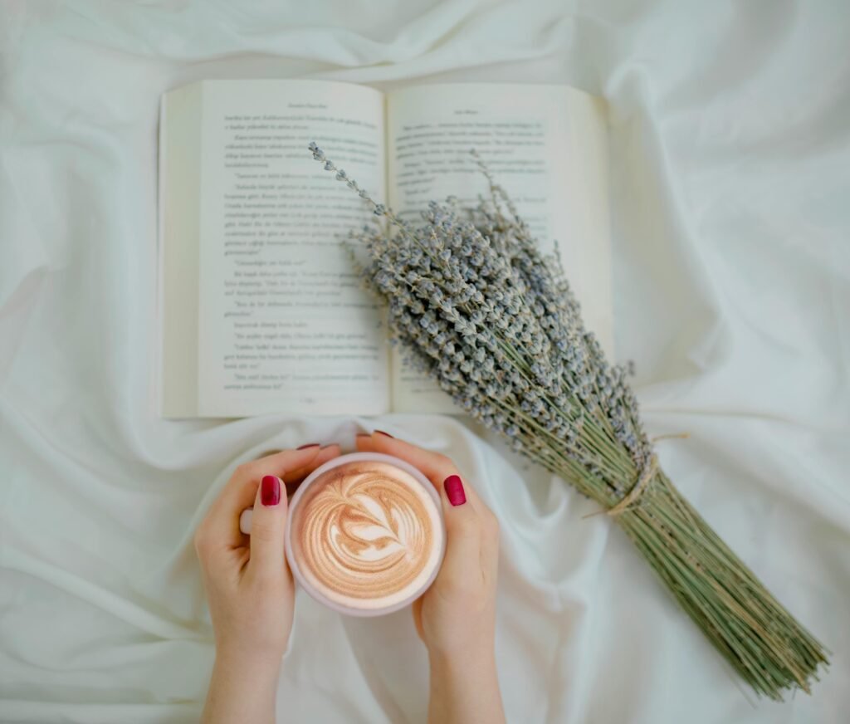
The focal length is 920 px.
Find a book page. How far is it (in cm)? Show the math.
Location: (285, 251)
Opposite edges: (283, 80), (290, 412)
Apparent size = √((290 - 283)² + (412 - 80)²) = 332 px
Real size ≈ 21.8 cm
Distance from the camera = focal length × real size / apparent size = 920 × 21.8 / 332 = 60.4 cm
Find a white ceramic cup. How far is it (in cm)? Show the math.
Location: (363, 604)
Opposite edges: (240, 518), (444, 554)
Apparent size = √((444 - 240)² + (554 - 518)²) = 207 px
Real size ≈ 11.5 cm
Distance from the camera = focal length × real size / apparent size = 920 × 11.5 / 207 = 51.1 cm
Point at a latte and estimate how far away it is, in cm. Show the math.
Location: (365, 535)
Opposite edges: (294, 501), (435, 570)
Apparent size = √((435 - 294)² + (570 - 501)²) = 157 px
Real size ≈ 8.7 cm
Distance from the camera = focal length × real size / apparent size = 920 × 8.7 / 157 = 51.0 cm
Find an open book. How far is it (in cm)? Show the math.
Location: (297, 217)
Opposite edges: (162, 301), (603, 124)
Apparent size = √((603 - 162)² + (301 - 124)²) = 475 px
Real size ≈ 31.4 cm
Distance from the camera = focal length × real size / apparent size = 920 × 31.4 / 475 = 60.8 cm
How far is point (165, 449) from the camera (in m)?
0.597
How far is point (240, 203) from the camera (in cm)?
60.3
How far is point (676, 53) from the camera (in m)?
0.624
